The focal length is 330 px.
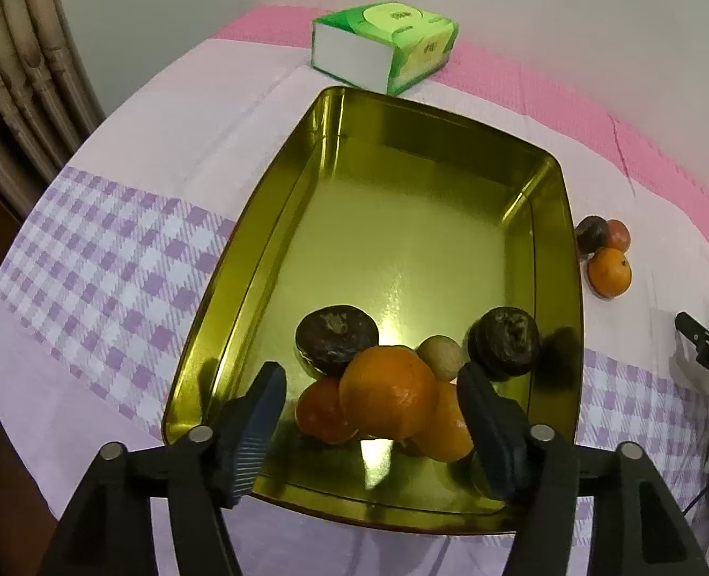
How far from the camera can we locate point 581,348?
0.133 metres

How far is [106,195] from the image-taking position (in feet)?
0.660

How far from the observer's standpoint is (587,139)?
29.2cm

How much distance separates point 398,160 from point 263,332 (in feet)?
0.509

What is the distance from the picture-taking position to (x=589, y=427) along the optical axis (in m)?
0.162

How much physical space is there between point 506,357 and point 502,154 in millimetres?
146

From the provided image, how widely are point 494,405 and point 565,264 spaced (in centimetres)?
12.6

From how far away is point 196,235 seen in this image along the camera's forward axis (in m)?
0.192

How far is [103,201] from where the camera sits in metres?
0.199

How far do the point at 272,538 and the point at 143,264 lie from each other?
0.177m

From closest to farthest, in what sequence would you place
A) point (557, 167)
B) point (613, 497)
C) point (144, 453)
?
point (613, 497) < point (144, 453) < point (557, 167)

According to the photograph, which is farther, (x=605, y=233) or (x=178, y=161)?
(x=178, y=161)

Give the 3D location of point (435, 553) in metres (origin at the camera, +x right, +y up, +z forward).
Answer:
(0.041, -0.142, 0.130)

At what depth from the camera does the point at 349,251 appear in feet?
0.647

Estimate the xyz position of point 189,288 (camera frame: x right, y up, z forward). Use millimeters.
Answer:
(-98, -1, 178)

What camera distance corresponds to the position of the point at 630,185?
0.270 m

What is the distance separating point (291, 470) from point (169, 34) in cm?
76.4

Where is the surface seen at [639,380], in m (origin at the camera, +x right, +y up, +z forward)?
(0.218, -0.073, 0.177)

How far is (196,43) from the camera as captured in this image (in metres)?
0.463

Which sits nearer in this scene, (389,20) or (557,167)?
(557,167)

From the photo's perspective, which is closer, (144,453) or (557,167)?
(144,453)

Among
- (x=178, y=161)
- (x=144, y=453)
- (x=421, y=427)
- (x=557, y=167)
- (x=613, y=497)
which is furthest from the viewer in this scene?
(x=178, y=161)

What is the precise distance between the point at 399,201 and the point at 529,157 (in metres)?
0.102
